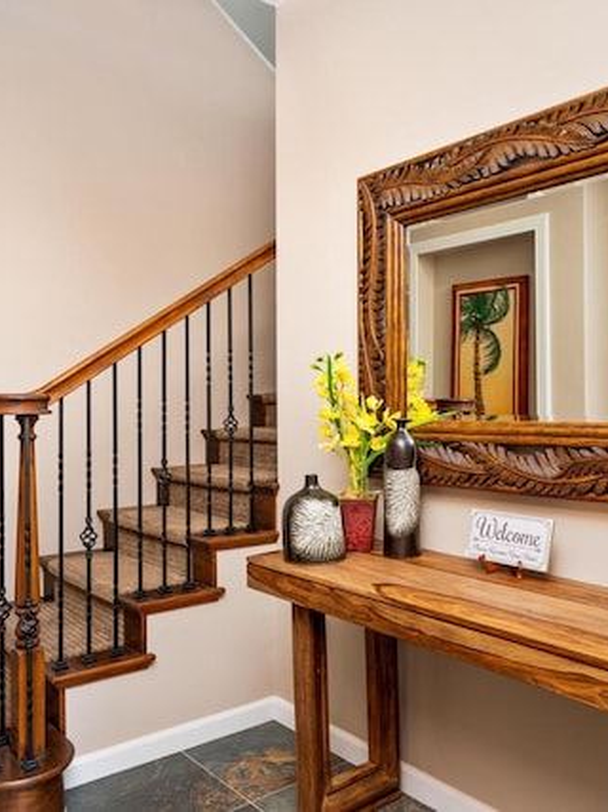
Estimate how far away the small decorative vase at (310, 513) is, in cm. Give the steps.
Edges: (312, 473), (312, 563)
Actual size ≈ 23.4 cm
Size in the image = 563 - 473 = 90 px
Focal length ≈ 750 px
Distance = focal length * actual size / size in the image = 750 * 23.4 / 90 = 195.0 cm
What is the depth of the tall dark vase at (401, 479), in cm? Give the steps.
Edges: (402, 417), (401, 558)
Actual size ≈ 37.7 cm
Size in the image = sqrt((402 - 401)^2 + (558 - 417)^2) = 141 px
Distance = focal length * actual size / size in the image = 750 * 37.7 / 141 = 200.5 cm
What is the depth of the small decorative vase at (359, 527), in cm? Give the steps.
Edges: (359, 496), (359, 552)
Actual size ≈ 15.6 cm
Size in the image = 552 - 496 = 56 px
Distance = focal length * actual size / size in the image = 750 * 15.6 / 56 = 208.9 cm
